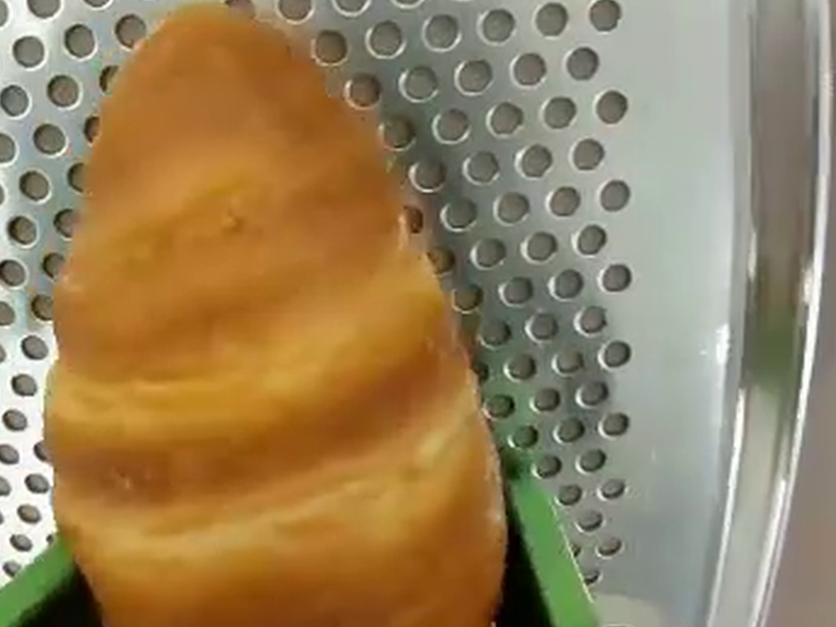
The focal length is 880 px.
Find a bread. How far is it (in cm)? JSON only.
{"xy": [261, 402], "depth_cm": 9.7}
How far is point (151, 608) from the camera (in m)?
0.103
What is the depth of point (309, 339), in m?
0.097
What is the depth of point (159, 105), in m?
0.099
